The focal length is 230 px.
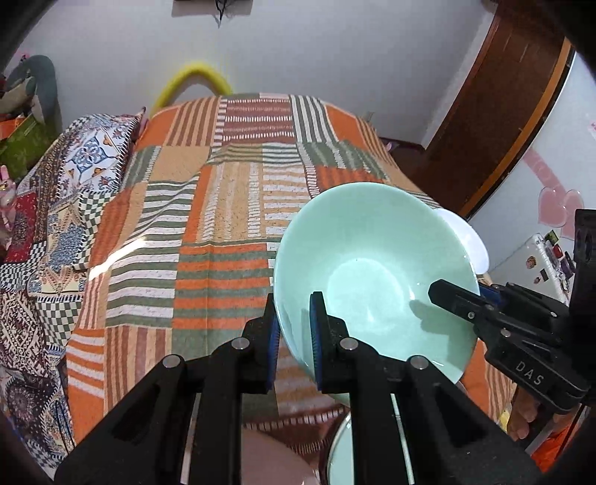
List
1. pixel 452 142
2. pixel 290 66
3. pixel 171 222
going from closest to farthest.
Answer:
pixel 171 222, pixel 290 66, pixel 452 142

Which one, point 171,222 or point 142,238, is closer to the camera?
point 142,238

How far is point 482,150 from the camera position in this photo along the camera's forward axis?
1353mm

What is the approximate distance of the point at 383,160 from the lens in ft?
1.954

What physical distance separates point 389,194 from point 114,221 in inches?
17.61

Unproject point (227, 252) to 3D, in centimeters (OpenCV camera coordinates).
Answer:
(-9.3, 1.5, 28.6)

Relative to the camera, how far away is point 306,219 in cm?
13.2

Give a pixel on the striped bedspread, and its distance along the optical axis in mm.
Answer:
(224, 209), 331 mm

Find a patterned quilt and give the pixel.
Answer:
(56, 224)

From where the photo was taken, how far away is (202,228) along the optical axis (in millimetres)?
303

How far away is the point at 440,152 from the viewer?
1.813m

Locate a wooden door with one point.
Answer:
[495, 123]

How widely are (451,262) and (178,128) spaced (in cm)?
61.8

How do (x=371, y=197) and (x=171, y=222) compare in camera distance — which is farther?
(x=171, y=222)

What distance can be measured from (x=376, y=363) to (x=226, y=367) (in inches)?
1.95

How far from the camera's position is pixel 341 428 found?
0.154 meters

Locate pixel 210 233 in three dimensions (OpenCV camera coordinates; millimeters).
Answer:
(-120, -11, 297)

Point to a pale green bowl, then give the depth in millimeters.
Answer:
(373, 268), 173 millimeters

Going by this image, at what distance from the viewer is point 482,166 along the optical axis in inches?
55.01

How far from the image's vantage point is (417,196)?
49.7 cm

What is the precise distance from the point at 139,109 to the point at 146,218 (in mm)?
1145
